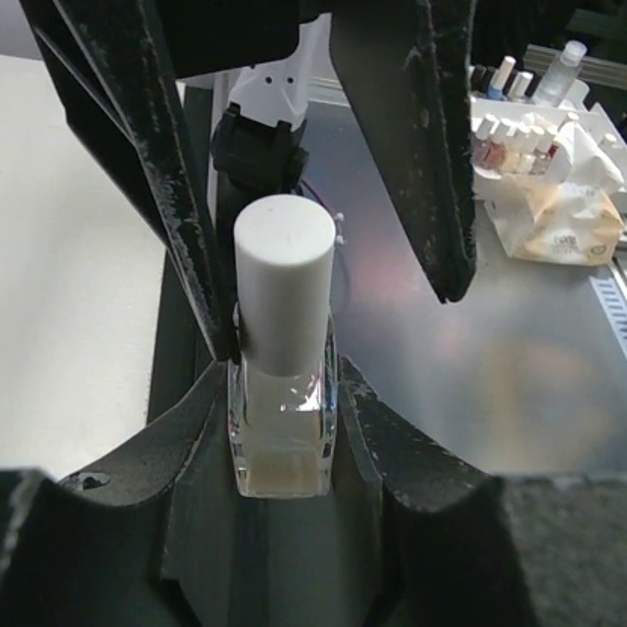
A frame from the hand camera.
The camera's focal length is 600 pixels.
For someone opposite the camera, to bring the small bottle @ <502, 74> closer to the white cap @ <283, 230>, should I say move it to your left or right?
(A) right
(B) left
A
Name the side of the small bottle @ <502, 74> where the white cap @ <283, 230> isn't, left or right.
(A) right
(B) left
A
